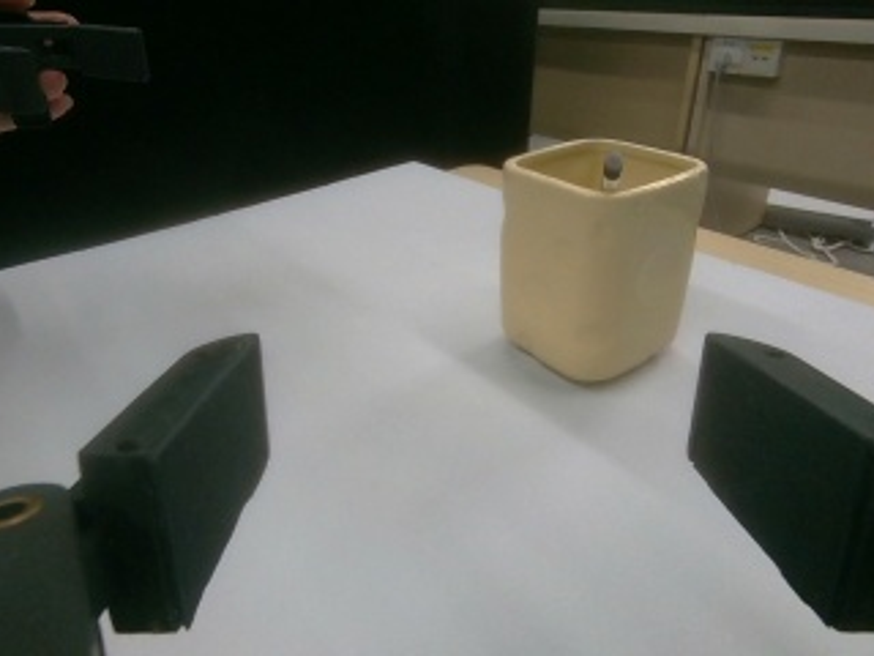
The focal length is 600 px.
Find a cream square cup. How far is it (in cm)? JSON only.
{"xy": [596, 244], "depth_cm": 27.7}
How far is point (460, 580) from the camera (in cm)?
22.6
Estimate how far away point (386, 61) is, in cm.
106.7
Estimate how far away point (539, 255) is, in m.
0.307
